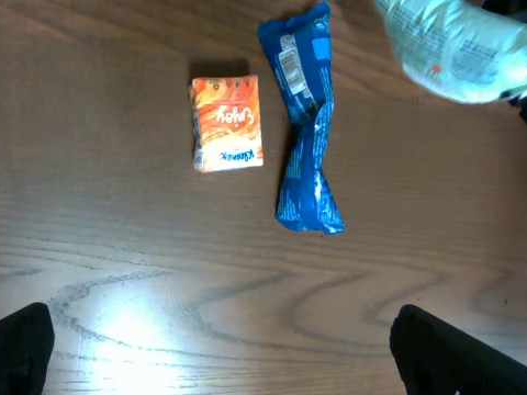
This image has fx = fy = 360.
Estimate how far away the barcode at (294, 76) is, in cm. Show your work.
Real size ≈ 3.5 cm
Edges: (286, 51), (300, 91)
Apparent size = √((300 − 286)² + (91 − 51)²) = 42 px
Depth = focal length × real size / apparent size = 360 × 3.5 / 42 = 30.0 cm
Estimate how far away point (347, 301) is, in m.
0.362
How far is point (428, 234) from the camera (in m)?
0.379
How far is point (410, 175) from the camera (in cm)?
36.5
